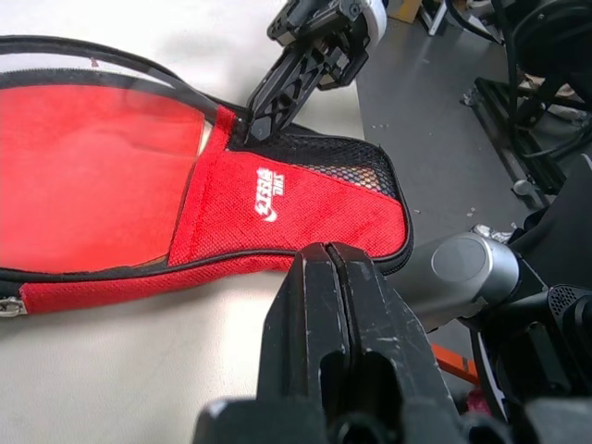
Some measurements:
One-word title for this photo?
Case
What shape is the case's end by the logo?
Tapered with rounded corners
Compute the depth of the case @ 277,199 in camera coordinates. Use inches.
8.2
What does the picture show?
A red and black zippered case lies on a pale tabletop, with a black gripper in front and another robotic gripper touching the case.
Need to know the nearer one: the spot at 64,119 or the spot at 371,340.
spot at 371,340
